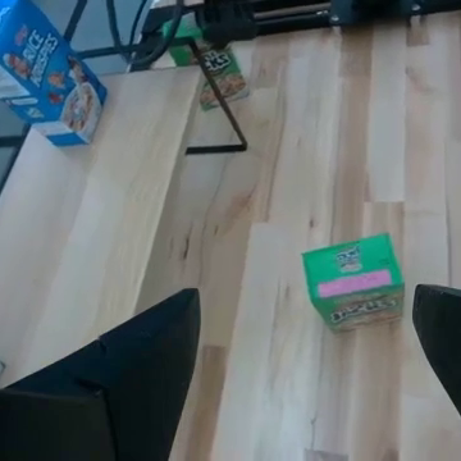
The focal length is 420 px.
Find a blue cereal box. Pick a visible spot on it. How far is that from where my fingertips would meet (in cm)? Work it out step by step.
Where the fingertips would meet: at (305, 306), depth: about 11.0 cm
Blue cereal box: at (14, 55), depth: about 33.7 cm
Ahead = object depth - fingertip depth = 33.7 - 11.0 = 22.7 cm
Right of the fingertips: about -21.8 cm
Down from the fingertips: about -16.6 cm
Total distance = sqrt(ahead^2 + right^2 + down^2) = sqrt(22.7^2 + (-21.8)^2 + (-16.6)^2) = 35.6 cm
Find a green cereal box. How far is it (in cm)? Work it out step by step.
Pixel: (354, 268)
Opposite edges: (309, 295), (402, 273)
Size in pixels = sqrt((402 - 309)^2 + (295 - 273)^2) = 96 px
Real size: about 7.1 cm
Depth = focal length * real size / size in pixels = 420 * 7.1 / 96 = 31.1 cm
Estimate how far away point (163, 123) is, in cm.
40.7
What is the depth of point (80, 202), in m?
0.391
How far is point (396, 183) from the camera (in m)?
0.479
